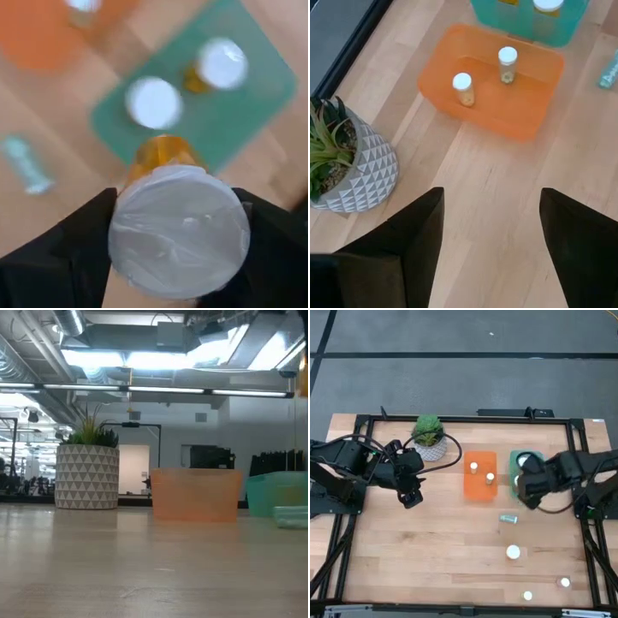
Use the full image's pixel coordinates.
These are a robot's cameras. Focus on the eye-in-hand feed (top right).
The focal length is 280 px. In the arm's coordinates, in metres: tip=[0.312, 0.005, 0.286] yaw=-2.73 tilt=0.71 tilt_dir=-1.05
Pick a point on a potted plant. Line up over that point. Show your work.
Potted plant: pixel (319, 158)
Where the gripper would land: (494, 244)
Gap right in the picture ≈ -0.179 m
Gap up in the picture ≈ 0.080 m
Picture right, in the arm's axes = (cos(yaw), sin(yaw)) = (cos(-2.73), sin(-2.73)) = (-0.916, -0.400)
Picture up, in the arm's axes = (-sin(yaw), cos(yaw)) = (0.400, -0.916)
Move = gap right × picture right + gap up × picture up = -0.179 × (-0.916, -0.400) + 0.080 × (0.400, -0.916) = (0.196, -0.002) m
New position = tip + move = (0.312, 0.005) + (0.196, -0.002) = (0.508, 0.003) m
Distance to move = √(0.196² + (-0.002)²) = 0.196 m
Lined up already (within 0.02 m)? 0.196 ≥ 0.02, so no
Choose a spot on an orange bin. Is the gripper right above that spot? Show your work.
Orange bin: pixel (494, 81)
Where the gripper would land: (494, 244)
Gap right in the picture ≈ 0.010 m
Gap up in the picture ≈ 0.256 m
Picture right, in the arm's axes = (cos(yaw), sin(yaw)) = (cos(-2.73), sin(-2.73)) = (-0.916, -0.400)
Picture up, in the arm's axes = (-sin(yaw), cos(yaw)) = (0.400, -0.916)
Move = gap right × picture right + gap up × picture up = 0.010 × (-0.916, -0.400) + 0.256 × (0.400, -0.916) = (0.093, -0.238) m
New position = tip + move = (0.312, 0.005) + (0.093, -0.238) = (0.405, -0.233) m
Distance to move = √(0.093² + (-0.238)²) = 0.256 m
Lined up (within 0.02 m)? 0.256 ≥ 0.02, so no
